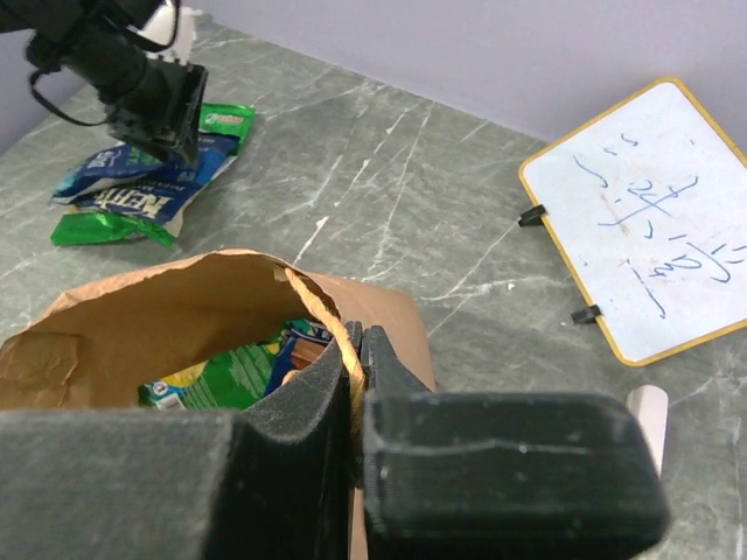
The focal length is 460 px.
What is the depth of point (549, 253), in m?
0.596
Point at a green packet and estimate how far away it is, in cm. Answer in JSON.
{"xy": [141, 204], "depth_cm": 56.4}
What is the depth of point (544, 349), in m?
0.537
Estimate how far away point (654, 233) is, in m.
0.517
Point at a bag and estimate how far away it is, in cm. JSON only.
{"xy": [44, 364], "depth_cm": 33.7}
